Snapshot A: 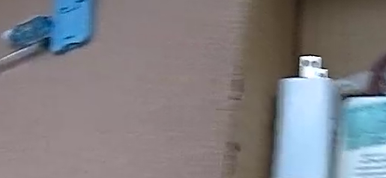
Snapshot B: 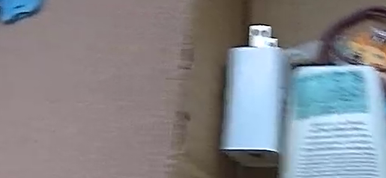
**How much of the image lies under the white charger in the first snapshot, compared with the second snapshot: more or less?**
Less

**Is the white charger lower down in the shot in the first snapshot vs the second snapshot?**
Yes

